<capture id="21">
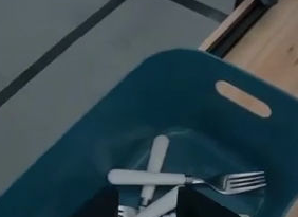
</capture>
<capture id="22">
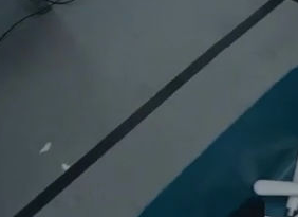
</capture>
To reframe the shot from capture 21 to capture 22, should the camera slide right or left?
left
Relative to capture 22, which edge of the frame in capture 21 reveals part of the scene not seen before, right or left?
right
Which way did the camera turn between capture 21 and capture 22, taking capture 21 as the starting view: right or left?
left
